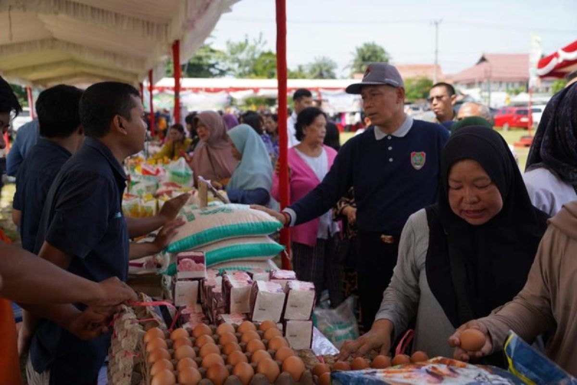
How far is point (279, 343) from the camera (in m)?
1.517
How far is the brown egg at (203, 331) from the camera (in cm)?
160.5
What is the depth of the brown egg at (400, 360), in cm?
146.1
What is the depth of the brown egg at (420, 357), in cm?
145.1
